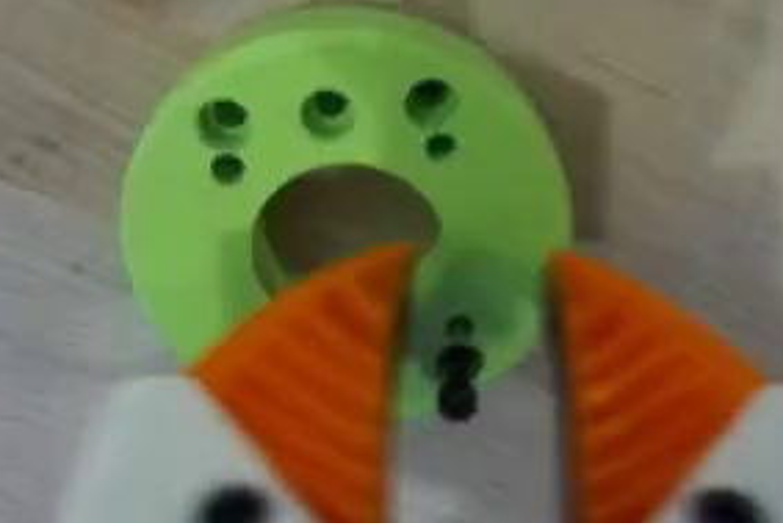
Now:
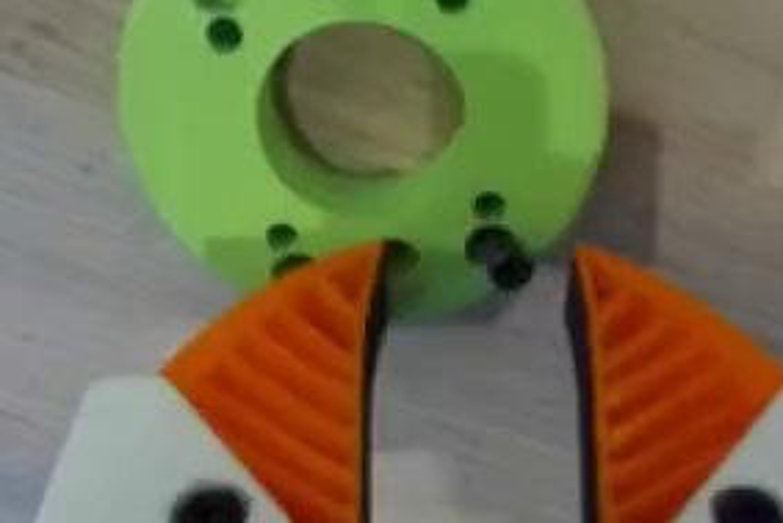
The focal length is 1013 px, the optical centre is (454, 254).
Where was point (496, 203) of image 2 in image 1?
[465, 324]
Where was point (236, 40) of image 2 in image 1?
[238, 174]
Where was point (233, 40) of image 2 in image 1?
[235, 174]
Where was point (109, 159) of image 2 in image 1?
[100, 261]
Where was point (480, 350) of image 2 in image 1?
[441, 438]
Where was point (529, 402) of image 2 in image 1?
[484, 485]
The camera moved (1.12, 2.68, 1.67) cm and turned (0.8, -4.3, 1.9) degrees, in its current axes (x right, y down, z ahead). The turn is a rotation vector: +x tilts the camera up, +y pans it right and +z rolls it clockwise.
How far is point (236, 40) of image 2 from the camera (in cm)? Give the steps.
Match in image 1: (238, 174)
Lens distortion: small
Without the rotation = (238, 174) rotated by (-0.8, 4.3, -1.9) degrees = (314, 195)
Parallax in y = 195 - 40 = 155 px
Pixels from centre = 195 - 254 = -59 px
Depth = (focal length * move down - pixels from centre * move ahead) / parallax = (1013 * 2.68 - (-59) * 1.67) / 155 = (2714.84 - (-98.53)) / 155 = 2813.37 / 155 = 18.2 cm
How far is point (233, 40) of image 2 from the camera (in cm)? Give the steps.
Match in image 1: (235, 174)
Lens distortion: small
Without the rotation = (235, 174) rotated by (-0.8, 4.3, -1.9) degrees = (311, 195)
Parallax in y = 195 - 40 = 155 px
Pixels from centre = 195 - 254 = -59 px
Depth = (focal length * move down - pixels from centre * move ahead) / parallax = (1013 * 2.68 - (-59) * 1.67) / 155 = (2714.84 - (-98.53)) / 155 = 2813.37 / 155 = 18.2 cm
